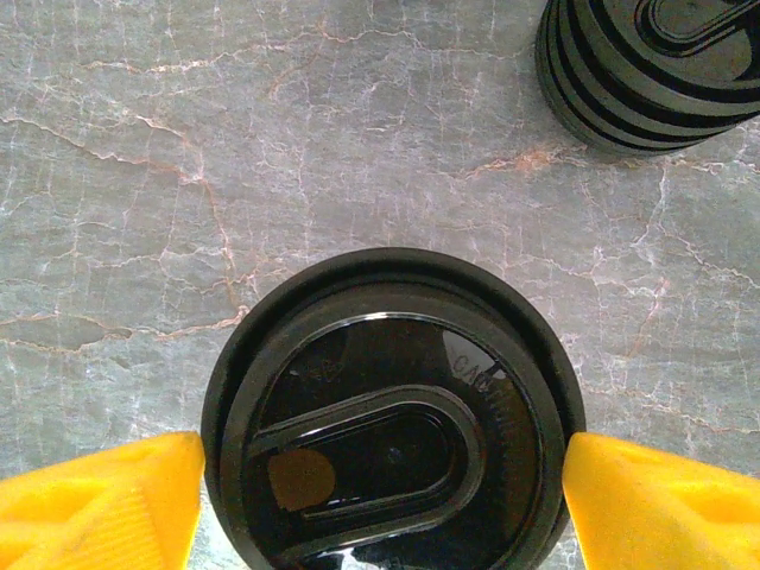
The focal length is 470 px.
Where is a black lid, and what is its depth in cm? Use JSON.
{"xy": [394, 409], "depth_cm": 9.4}
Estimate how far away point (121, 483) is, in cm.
6.9
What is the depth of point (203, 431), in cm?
10.1
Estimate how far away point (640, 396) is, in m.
0.215
